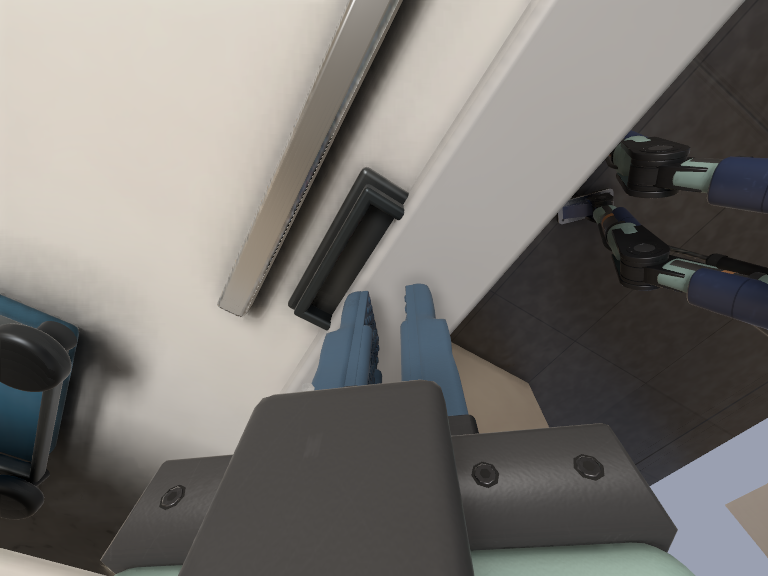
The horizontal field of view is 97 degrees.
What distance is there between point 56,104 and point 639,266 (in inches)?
33.21

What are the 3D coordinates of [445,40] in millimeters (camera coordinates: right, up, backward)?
(25, 100, -138)

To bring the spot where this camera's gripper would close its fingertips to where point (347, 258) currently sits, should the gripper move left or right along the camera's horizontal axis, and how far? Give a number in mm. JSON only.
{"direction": "left", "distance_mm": 22}

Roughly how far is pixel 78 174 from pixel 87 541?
1.278 feet

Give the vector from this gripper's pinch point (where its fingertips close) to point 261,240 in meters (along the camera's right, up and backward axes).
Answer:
(-0.063, 0.035, -0.008)

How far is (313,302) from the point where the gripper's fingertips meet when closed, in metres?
0.054

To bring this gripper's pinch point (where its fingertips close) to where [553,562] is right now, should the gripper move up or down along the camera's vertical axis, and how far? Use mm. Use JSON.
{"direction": "down", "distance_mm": 28}

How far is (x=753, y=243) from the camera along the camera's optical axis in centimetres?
110.5

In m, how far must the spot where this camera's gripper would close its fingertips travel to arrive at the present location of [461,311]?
0.042

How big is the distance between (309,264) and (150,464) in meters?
0.241

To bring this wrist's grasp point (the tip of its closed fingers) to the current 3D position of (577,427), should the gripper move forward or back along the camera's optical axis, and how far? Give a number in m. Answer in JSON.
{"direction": "back", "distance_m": 0.091}

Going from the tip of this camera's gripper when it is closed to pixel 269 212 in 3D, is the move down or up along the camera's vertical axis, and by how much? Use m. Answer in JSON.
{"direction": "up", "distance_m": 0.047}

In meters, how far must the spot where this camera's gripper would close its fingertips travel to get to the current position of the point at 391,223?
0.044

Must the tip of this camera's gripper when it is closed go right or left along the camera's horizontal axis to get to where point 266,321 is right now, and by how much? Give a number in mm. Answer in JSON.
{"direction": "left", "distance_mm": 75}

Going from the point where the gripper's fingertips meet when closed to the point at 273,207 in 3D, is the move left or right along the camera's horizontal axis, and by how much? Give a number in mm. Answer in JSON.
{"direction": "left", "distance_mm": 54}

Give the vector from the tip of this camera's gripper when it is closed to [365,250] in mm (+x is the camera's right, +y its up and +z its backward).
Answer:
(-13, 31, -17)

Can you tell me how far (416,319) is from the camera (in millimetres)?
124

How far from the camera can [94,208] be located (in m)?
0.177

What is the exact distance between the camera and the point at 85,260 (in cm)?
19.1

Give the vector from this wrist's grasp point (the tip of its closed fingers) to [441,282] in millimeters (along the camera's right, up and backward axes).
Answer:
(25, 14, -11)
